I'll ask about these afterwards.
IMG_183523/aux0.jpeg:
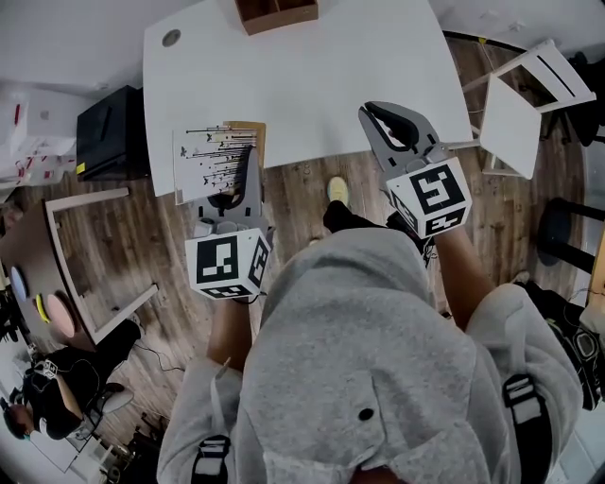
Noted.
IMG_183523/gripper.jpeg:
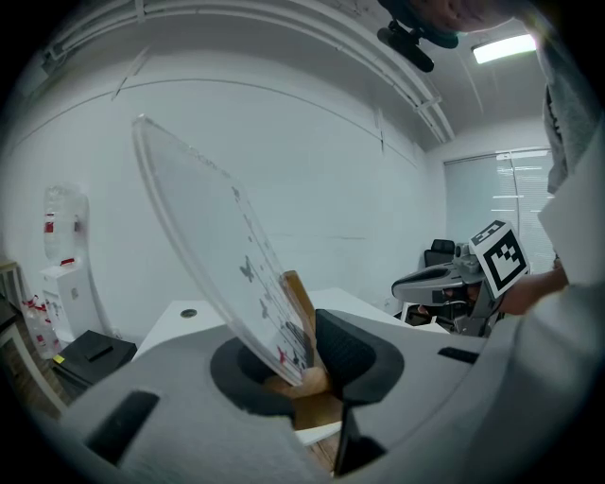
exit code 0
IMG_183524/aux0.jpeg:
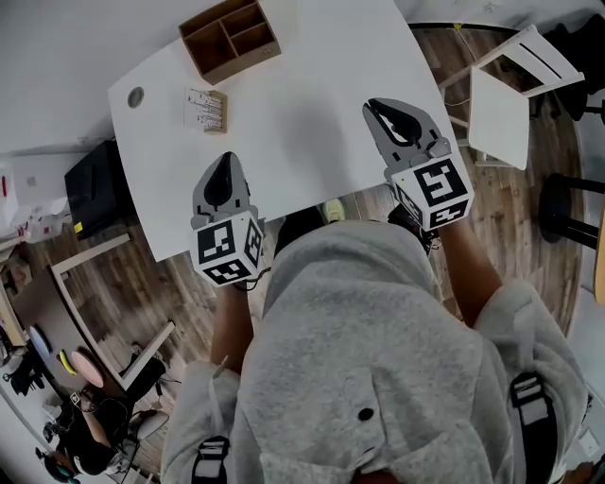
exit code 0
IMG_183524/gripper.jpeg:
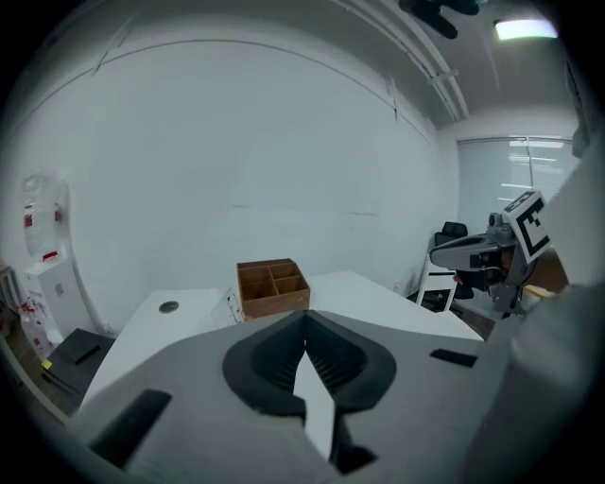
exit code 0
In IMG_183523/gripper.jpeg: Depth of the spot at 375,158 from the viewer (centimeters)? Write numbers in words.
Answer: one hundred twenty-five centimetres
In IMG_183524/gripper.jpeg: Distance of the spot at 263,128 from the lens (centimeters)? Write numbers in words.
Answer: sixty-one centimetres
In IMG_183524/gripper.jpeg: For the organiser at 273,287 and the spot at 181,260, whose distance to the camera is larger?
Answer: the spot at 181,260
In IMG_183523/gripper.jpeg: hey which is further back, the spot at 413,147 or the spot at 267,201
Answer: the spot at 413,147
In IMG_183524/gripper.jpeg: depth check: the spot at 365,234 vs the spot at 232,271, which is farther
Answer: the spot at 365,234
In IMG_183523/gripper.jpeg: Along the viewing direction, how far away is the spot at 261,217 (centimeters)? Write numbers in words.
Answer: eighty-four centimetres
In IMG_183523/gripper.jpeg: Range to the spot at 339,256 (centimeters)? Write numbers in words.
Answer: one hundred twelve centimetres
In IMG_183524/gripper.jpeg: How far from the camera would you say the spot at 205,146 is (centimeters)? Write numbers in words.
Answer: fifty-two centimetres
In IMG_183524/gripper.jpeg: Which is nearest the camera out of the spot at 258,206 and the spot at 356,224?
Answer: the spot at 258,206
